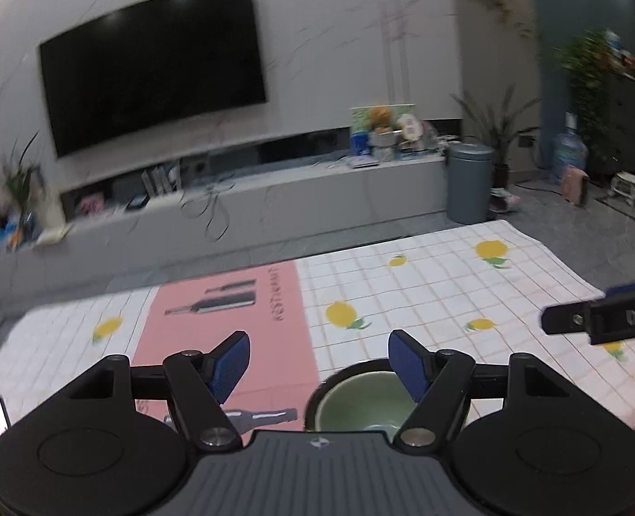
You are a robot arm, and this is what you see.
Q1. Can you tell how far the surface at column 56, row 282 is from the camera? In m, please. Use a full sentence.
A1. Relative to the camera, the surface at column 56, row 282 sits at a depth of 1.51 meters.

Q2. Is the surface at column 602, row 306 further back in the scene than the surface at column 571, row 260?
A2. Nope

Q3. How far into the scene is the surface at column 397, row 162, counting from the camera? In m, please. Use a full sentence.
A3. From the viewpoint of this photo, the surface at column 397, row 162 is 1.68 meters away.

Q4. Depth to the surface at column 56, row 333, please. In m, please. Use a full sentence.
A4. The camera's distance to the surface at column 56, row 333 comes out to 0.53 meters.

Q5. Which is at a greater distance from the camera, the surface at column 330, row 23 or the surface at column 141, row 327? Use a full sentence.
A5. Between the surface at column 330, row 23 and the surface at column 141, row 327, the greater distance from the camera belongs to the surface at column 330, row 23.

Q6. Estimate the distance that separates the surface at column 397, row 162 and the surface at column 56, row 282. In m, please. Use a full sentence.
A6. Taking depth into account, the surface at column 397, row 162 and the surface at column 56, row 282 are 2.00 meters apart.

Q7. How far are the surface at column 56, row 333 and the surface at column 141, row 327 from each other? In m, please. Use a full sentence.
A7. The estimated distance from the surface at column 141, row 327 to the surface at column 56, row 333 is 0.22 meters.

